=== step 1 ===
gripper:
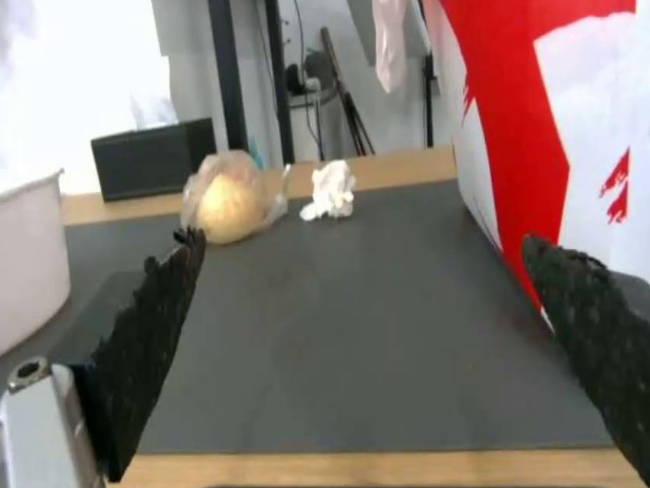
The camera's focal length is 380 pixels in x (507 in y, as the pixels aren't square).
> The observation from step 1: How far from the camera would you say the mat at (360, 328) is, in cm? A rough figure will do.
26 cm.
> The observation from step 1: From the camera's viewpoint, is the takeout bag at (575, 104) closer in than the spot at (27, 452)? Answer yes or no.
No.
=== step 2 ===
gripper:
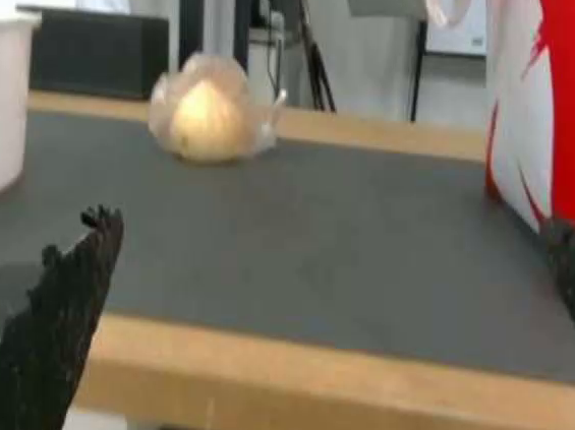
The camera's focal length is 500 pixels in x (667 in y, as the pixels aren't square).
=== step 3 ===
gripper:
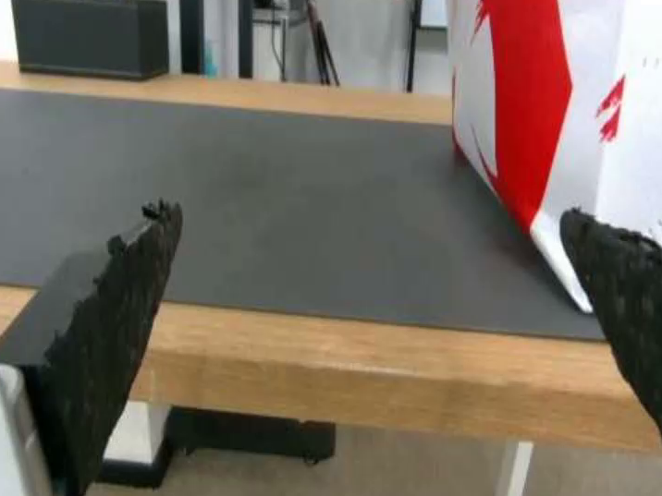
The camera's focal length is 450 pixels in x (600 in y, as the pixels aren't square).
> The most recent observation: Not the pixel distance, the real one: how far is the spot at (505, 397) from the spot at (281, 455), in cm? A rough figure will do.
113 cm.
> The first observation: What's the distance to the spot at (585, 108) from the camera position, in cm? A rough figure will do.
16 cm.
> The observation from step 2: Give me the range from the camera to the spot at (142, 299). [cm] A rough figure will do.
26 cm.
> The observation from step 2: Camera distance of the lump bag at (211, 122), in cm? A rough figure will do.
47 cm.
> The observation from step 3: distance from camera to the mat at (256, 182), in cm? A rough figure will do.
37 cm.
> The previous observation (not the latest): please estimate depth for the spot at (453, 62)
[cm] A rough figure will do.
289 cm.
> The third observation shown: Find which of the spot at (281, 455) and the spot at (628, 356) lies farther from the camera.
The spot at (281, 455).
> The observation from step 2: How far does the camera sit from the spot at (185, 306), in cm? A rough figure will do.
25 cm.
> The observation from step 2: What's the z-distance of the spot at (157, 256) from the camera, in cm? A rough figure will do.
30 cm.
